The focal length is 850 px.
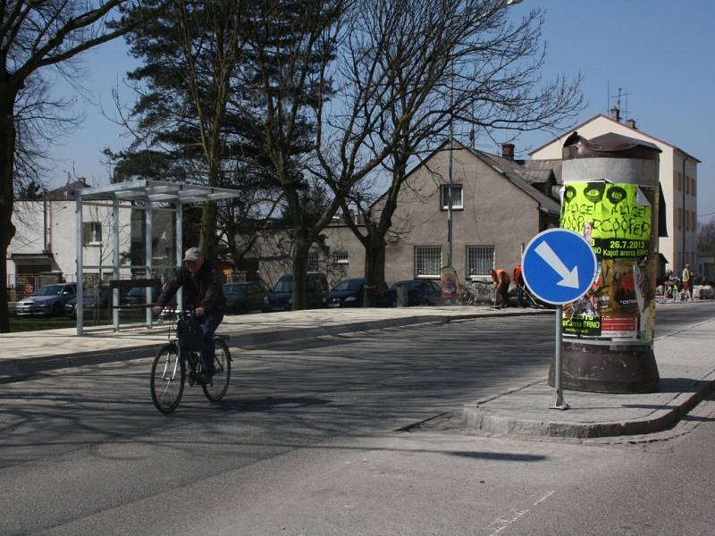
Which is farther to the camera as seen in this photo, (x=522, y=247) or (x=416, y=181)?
(x=416, y=181)

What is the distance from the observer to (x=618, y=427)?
26.0 feet

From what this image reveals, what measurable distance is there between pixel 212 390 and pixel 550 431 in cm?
397

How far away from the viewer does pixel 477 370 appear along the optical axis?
13.1 meters

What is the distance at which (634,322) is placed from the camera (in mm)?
9656

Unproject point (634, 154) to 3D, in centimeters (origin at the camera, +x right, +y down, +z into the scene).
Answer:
(319, -131, 979)

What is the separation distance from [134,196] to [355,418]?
10864 millimetres

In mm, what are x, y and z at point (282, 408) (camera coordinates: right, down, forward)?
(-829, 1563, 9422)

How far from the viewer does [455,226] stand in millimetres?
48031

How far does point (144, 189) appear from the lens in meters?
17.7

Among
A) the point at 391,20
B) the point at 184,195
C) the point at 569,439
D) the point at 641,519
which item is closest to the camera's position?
the point at 641,519

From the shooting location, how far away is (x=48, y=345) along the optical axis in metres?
15.5

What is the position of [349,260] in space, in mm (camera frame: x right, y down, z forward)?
(-468, -468, 52281)

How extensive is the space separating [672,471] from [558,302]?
2094 mm

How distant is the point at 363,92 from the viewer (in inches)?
1092

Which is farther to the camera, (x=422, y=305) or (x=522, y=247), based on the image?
(x=522, y=247)

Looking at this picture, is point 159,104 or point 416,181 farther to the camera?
point 416,181

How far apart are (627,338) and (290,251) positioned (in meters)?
44.9

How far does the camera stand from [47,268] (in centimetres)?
6088

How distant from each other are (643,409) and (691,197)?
7464 cm

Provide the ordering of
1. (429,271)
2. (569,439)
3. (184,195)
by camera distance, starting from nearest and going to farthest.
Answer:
(569,439) → (184,195) → (429,271)

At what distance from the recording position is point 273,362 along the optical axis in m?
14.4

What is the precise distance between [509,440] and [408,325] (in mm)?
15969
